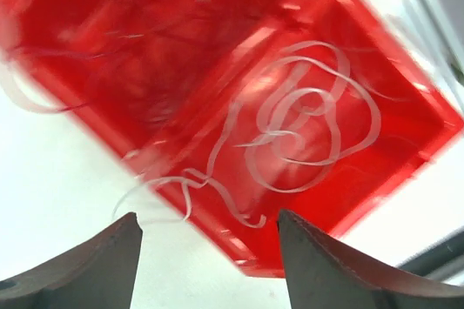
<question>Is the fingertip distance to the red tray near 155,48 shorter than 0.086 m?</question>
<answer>nope</answer>
